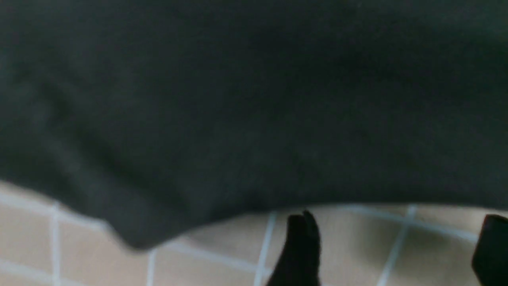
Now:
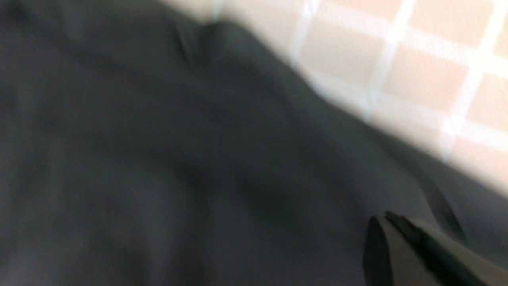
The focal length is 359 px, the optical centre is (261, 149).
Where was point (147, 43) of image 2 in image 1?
out of view
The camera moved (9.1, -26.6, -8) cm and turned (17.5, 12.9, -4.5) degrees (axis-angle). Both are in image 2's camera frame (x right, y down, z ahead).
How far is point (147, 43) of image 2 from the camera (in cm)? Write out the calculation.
In image 1: out of view, so can't triangulate
Estimated depth ~ 18.5 cm
